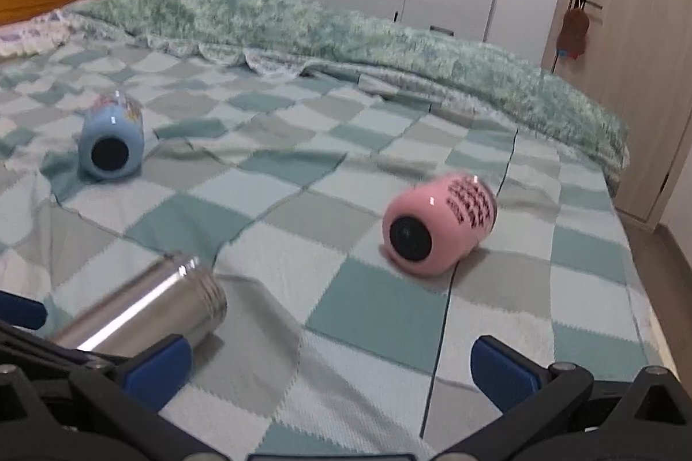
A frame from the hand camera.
(1) Measuring horizontal pixel position from the image's left edge, is the pink cup located at (432,225) nearer to that edge than the blue cup located at (111,142)?
Solution: no
(2) If sunlight bounced off a mirror at the blue cup located at (111,142) and landed on the pink cup located at (432,225), which way in the frame would the reflected light travel, right or left?
Solution: right
